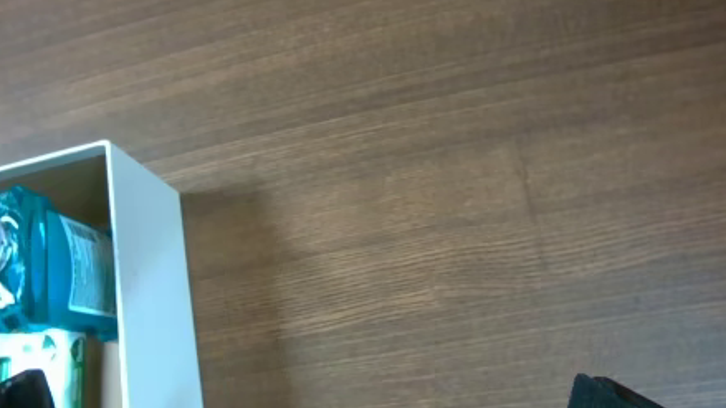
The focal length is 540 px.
Q1. Could you estimate how far pixel (711, 76) is from the camera?
Options: 0.835 m | 0.388 m
A1. 0.388 m

Q2. How far does pixel (663, 9) lie from the point of view of this shot?
Options: 0.595 m | 0.278 m | 0.407 m | 0.871 m
A2. 0.407 m

Q3. Looking at this photo, what's the depth of pixel (300, 119)?
Options: 0.407 m | 0.793 m
A3. 0.407 m

Q4. Checking: how far is pixel (711, 76) from pixel (237, 93)?
Options: 0.238 m | 0.115 m | 0.166 m | 0.343 m
A4. 0.343 m

Q5. Going by depth from the camera, is pixel (662, 38) the nearer one relative to pixel (30, 398)?
Options: Yes | No
A5. No

